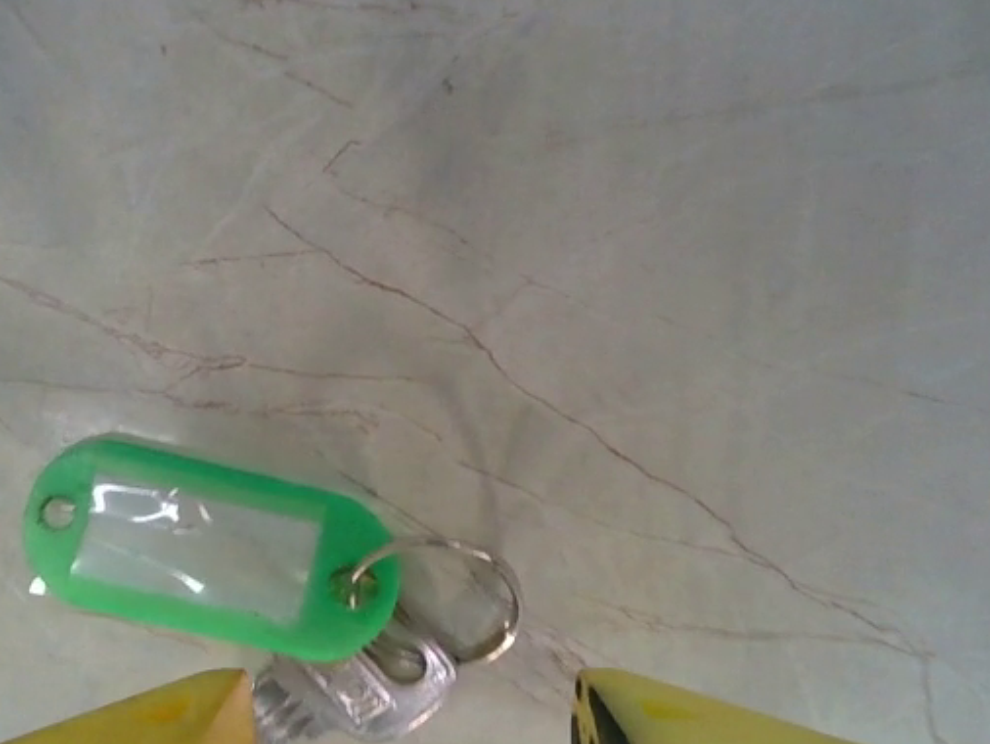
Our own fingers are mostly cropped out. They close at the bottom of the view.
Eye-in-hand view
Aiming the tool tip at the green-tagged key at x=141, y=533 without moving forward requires 4 cm left and 1 cm up.
